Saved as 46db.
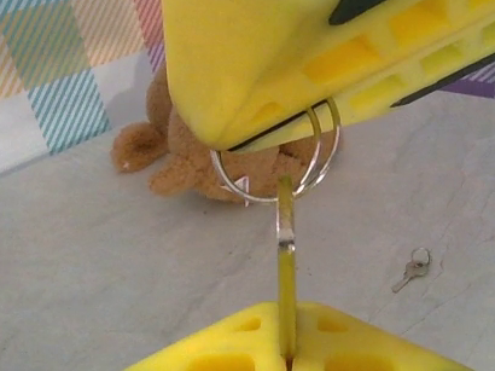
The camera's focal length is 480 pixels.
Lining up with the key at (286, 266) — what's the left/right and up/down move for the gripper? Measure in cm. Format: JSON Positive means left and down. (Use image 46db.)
{"left_cm": 0.1, "down_cm": -2.2}
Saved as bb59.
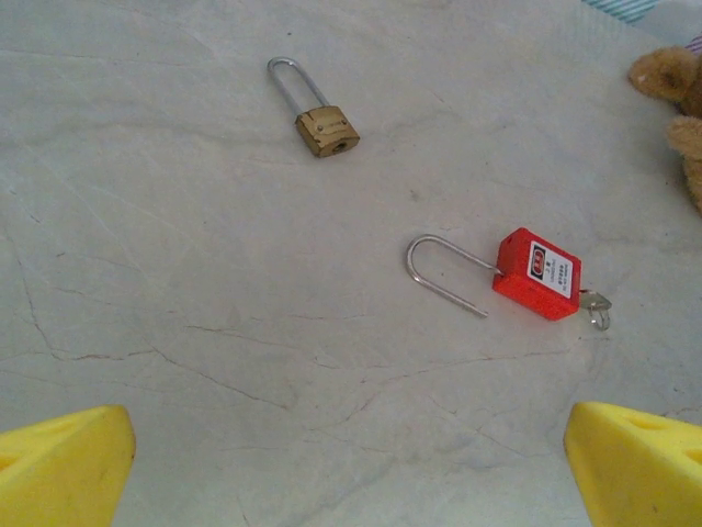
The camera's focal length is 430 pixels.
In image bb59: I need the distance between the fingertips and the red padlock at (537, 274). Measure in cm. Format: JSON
{"result_cm": 18.9}
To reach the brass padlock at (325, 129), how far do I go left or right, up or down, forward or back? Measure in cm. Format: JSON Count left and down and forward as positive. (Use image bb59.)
{"left_cm": 1.1, "down_cm": -3.4, "forward_cm": 18.6}
